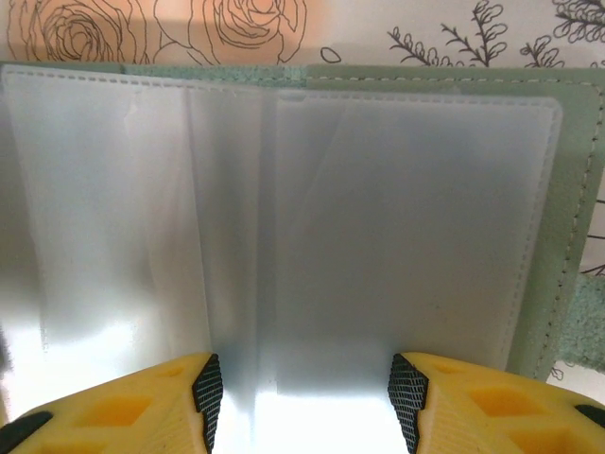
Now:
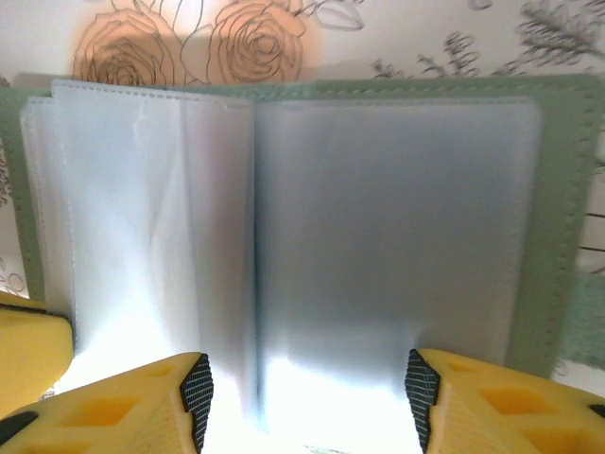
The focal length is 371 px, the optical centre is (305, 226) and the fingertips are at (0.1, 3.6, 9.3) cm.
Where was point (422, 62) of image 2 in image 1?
[445, 32]
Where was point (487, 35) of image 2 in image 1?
[518, 4]
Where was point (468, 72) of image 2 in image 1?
[494, 46]
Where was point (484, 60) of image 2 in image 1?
[513, 33]
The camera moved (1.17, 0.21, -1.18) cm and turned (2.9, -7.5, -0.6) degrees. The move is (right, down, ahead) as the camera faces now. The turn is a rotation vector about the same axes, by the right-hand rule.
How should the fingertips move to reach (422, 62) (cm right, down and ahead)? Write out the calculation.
In image 1: (445, 32)
Lens distortion: small
Without the rotation = (445, 32) rotated by (-2.9, 7.5, 0.6) degrees = (501, 46)
Shift in x = 501 - 422 = 79 px
Pixels from centre = 501 - 305 = 196 px
Depth = (focal length · move right - pixels from centre · move ahead) / shift = (371 · 1.17 - 196 · (-1.18)) / 79 = (434.07 - (-231.28)) / 79 = 665.35 / 79 = 8.4 cm
Right of the camera = (x - centre x) · depth / focal length = (422 - 305) · 8.4 / 371 = 2.6 cm
Down from the camera = (y - centre y) · depth / focal length = (62 - 226) · 8.4 / 371 = -3.7 cm
From the fingertips = (right, down, depth) - fingertips = (2.6, -3.7, 8.4) - (0.1, 3.6, 9.3) = (2.5, -7.3, -0.9) cm
Would the fingertips close on that exact spot? no
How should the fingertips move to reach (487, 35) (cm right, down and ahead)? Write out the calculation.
In image 1: (518, 4)
Lens distortion: small
Without the rotation = (518, 4) rotated by (-2.9, 7.5, 0.6) degrees = (583, 13)
Shift in x = 583 - 487 = 96 px
Pixels from centre = 583 - 305 = 278 px
Depth = (focal length · move right - pixels from centre · move ahead) / shift = (371 · 1.17 - 278 · (-1.18)) / 96 = (434.07 - (-328.04)) / 96 = 762.11 / 96 = 7.9 cm
Right of the camera ≈ 4.0 cm
Down from the camera ≈ -4.2 cm
From the fingertips = (right, down, depth) - fingertips = (4.0, -4.2, 7.9) - (0.1, 3.6, 9.3) = (3.9, -7.8, -1.4) cm
Would the fingertips close on that exact spot? no
